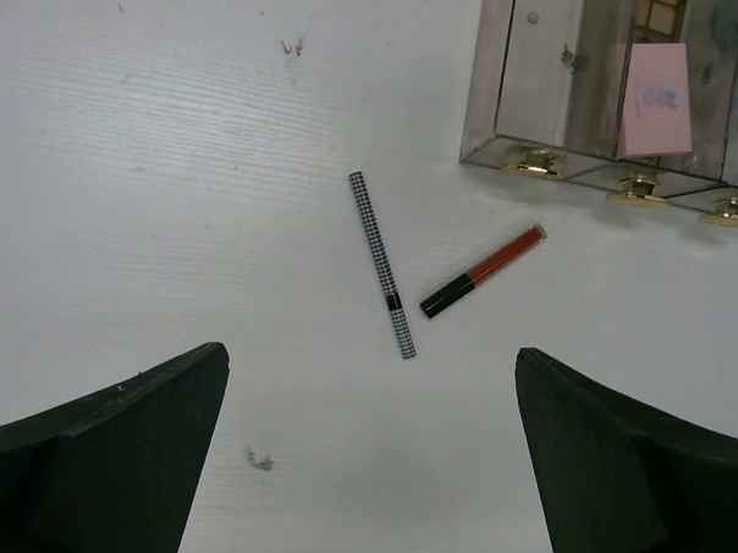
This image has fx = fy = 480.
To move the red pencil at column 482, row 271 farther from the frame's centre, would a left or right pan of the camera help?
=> left
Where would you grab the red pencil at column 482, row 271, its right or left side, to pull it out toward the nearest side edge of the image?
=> right
